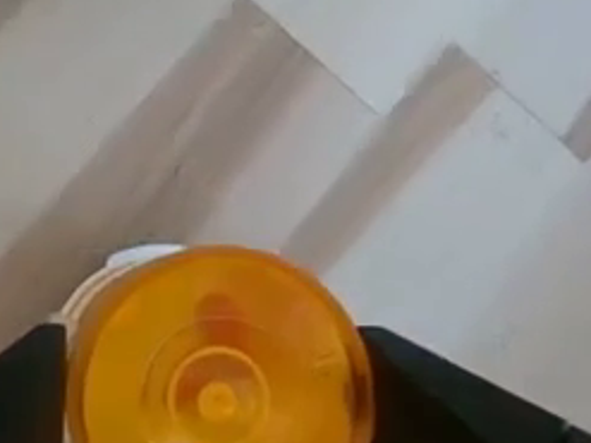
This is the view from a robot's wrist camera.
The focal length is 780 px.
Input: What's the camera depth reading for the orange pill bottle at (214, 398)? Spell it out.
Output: Ninety millimetres
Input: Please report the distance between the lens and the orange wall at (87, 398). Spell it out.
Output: Eighty-six millimetres
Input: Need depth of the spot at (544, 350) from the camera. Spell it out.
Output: One hundred ninety millimetres
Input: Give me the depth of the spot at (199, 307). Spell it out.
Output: Ninety-one millimetres
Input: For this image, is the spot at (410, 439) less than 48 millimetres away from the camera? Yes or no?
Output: No
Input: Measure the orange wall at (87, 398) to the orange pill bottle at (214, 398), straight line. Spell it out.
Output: Fifteen millimetres
